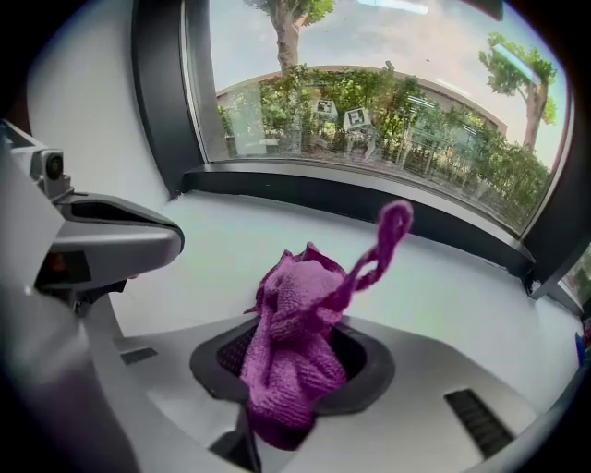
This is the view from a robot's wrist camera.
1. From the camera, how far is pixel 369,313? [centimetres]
11.2cm.
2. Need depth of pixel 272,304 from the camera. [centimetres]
8.8cm.
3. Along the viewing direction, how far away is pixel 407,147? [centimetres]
17.1cm.
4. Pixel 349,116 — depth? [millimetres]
183mm.
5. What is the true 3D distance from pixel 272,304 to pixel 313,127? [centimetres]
28.9cm.
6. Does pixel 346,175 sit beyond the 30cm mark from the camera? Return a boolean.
False
